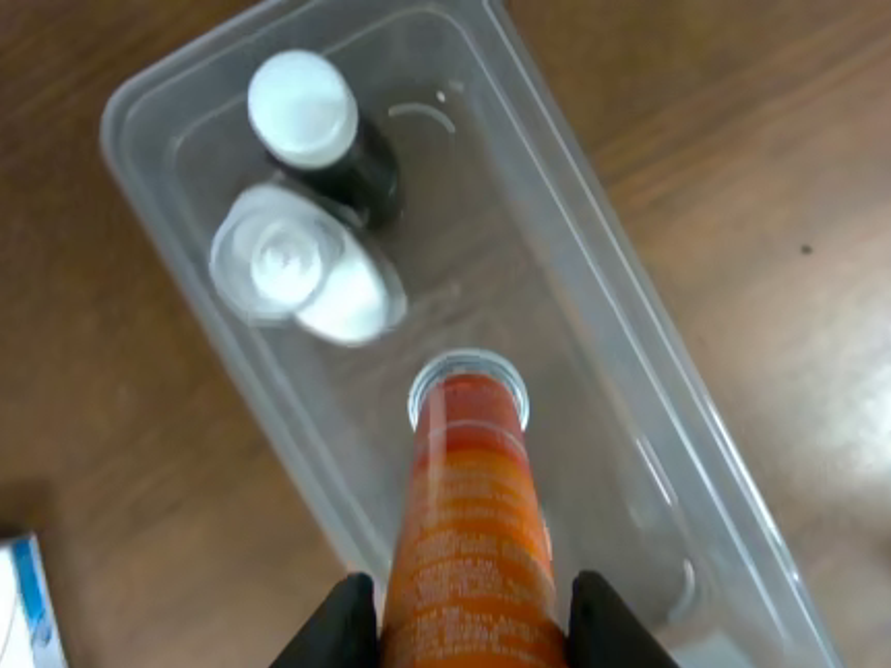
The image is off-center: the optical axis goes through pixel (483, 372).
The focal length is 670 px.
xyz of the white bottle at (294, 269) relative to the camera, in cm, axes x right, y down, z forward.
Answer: (-5.5, -3.0, 19.8)
